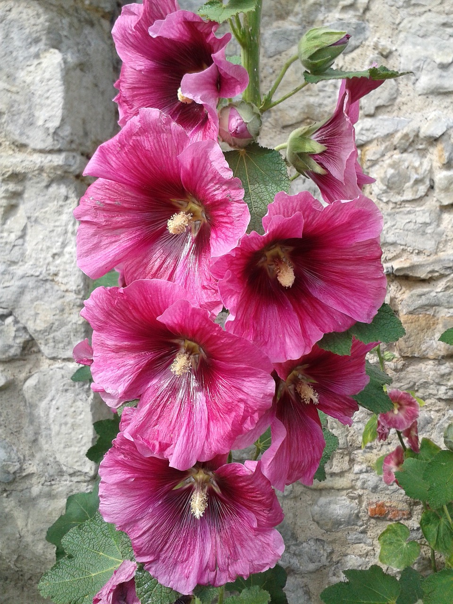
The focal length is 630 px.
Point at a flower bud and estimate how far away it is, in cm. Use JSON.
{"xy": [321, 48], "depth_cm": 32.8}
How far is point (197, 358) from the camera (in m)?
0.320
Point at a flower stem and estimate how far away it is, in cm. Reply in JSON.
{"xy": [278, 81], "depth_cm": 34.8}
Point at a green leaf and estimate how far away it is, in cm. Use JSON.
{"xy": [348, 75], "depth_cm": 31.0}
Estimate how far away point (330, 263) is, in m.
0.305
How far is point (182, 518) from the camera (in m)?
0.338
